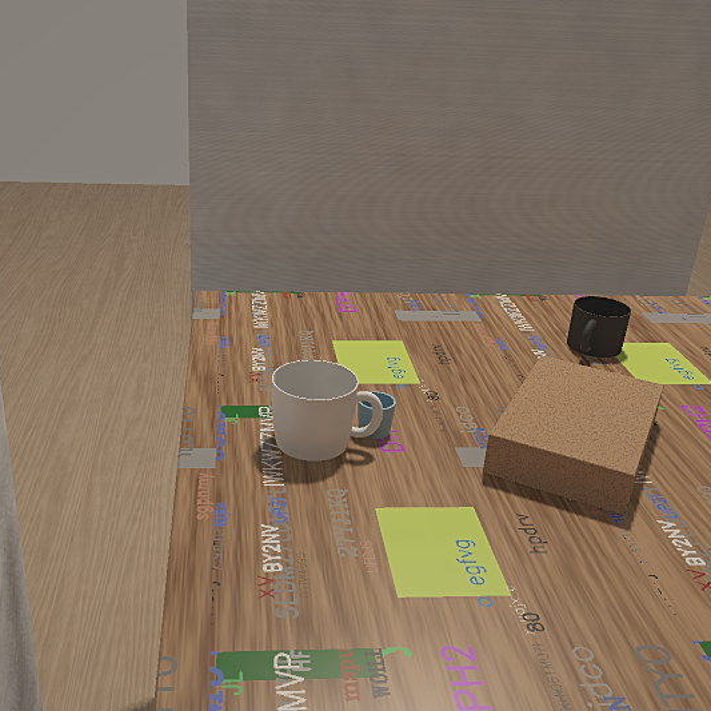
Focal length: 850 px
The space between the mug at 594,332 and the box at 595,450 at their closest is 0.101 m.
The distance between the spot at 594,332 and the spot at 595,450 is 0.324 m.
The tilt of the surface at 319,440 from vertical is 7 deg.
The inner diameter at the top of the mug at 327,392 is 0.085 m.
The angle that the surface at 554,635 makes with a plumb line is 90 deg.
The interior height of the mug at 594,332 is 0.050 m.
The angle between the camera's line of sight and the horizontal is 26 deg.
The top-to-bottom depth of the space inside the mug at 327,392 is 0.072 m.
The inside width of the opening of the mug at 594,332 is 0.070 m.
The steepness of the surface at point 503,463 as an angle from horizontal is 90 deg.
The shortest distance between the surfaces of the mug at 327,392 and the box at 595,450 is 0.107 m.
